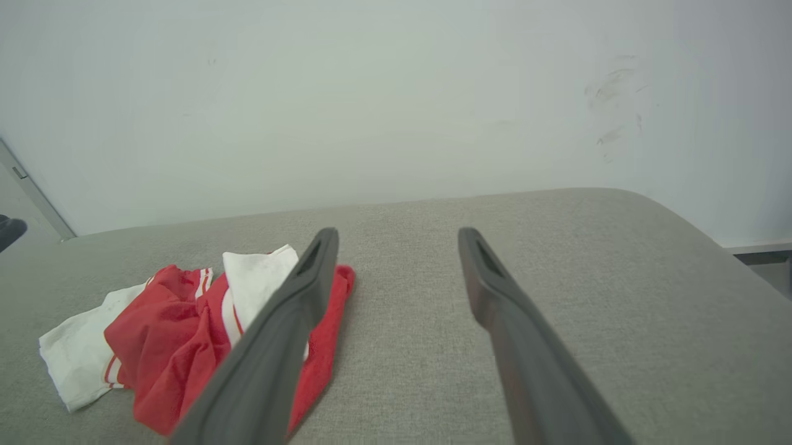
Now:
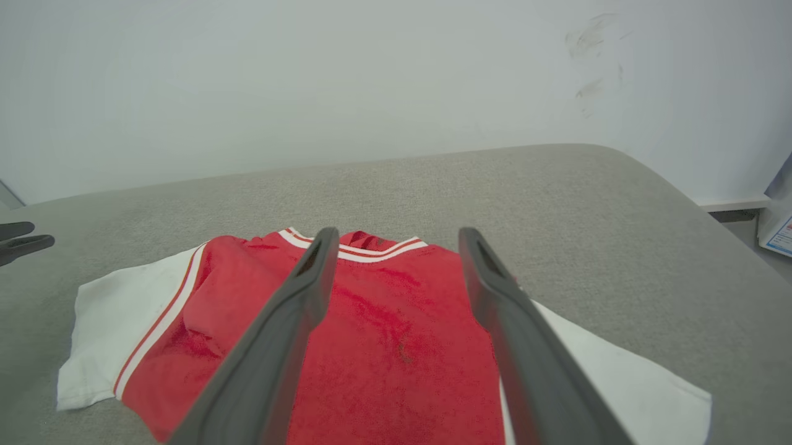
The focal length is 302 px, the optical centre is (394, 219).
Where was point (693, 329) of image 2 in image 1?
[726, 369]
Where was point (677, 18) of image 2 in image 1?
[691, 72]
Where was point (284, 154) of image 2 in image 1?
[319, 193]
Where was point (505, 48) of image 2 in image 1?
[528, 100]
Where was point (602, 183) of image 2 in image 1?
[629, 228]
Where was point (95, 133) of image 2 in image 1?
[150, 170]
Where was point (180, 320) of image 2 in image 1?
hidden
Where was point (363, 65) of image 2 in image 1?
[397, 116]
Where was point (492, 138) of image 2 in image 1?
[517, 181]
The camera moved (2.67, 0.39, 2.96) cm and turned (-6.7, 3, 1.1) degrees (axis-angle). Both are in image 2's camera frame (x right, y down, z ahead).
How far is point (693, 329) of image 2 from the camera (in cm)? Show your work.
Match in image 1: (726, 369)
Lens distortion: too large to triangulate
Depth: about 20.8 cm
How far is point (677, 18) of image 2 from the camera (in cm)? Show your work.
Match in image 1: (691, 72)
Lens distortion: too large to triangulate
Depth: about 48.1 cm
